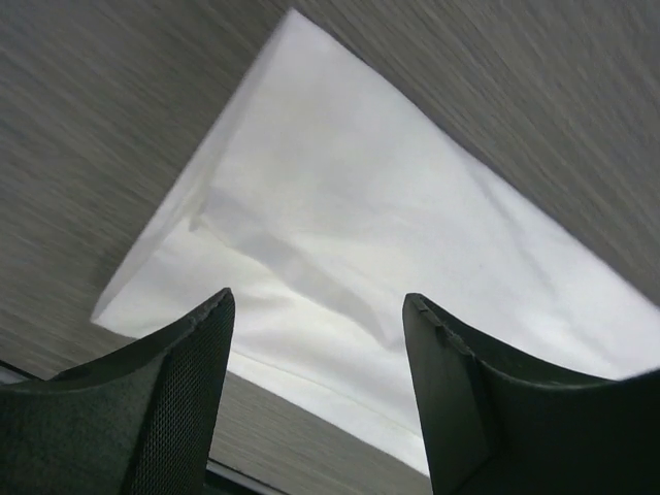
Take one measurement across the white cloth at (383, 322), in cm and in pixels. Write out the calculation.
Physical size ≈ 20.1 cm
Edges: (321, 417), (486, 168)
Size in pixels = √((486 − 321)² + (417 − 168)²) = 299 px
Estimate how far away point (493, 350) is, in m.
0.091
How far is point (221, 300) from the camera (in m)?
0.135
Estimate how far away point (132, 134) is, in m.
0.207
